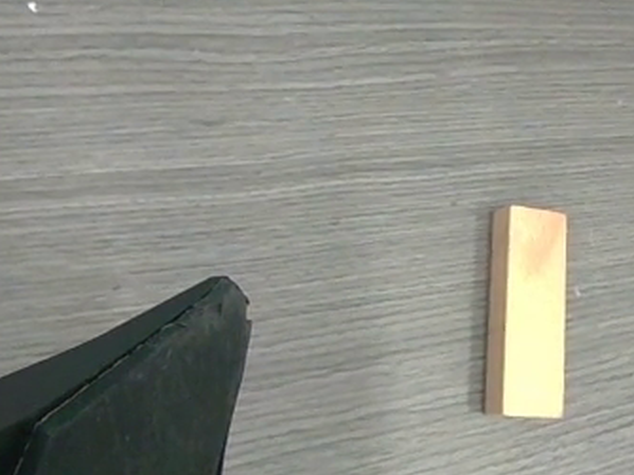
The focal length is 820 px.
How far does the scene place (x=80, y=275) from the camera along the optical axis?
0.26 metres

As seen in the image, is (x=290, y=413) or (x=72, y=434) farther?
(x=290, y=413)

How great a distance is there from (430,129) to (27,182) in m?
0.13

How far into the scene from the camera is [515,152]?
30.9 cm

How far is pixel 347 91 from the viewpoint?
296mm

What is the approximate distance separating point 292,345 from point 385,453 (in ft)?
0.16

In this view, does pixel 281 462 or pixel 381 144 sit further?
pixel 381 144

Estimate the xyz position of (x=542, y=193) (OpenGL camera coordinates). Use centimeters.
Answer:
(8.7, 1.7, -30.9)

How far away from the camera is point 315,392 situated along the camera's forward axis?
0.27m

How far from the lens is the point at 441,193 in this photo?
0.978ft

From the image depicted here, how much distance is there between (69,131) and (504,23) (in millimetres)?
164

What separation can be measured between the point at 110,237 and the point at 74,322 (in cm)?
2.7

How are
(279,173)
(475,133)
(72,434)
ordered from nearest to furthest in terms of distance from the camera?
(72,434), (279,173), (475,133)

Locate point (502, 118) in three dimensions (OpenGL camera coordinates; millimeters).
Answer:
(72, 46, -311)

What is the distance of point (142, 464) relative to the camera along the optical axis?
4.53 inches

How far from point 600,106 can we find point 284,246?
0.14 meters

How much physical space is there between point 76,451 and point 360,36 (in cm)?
22.9

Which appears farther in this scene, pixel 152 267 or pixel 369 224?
pixel 369 224

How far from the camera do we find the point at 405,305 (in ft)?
0.94

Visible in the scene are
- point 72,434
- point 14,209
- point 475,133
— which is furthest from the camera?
point 475,133

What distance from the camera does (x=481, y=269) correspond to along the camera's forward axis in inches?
11.68

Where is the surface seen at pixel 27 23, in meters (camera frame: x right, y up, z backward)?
(-0.086, 0.066, -0.273)

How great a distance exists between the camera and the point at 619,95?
1.073ft
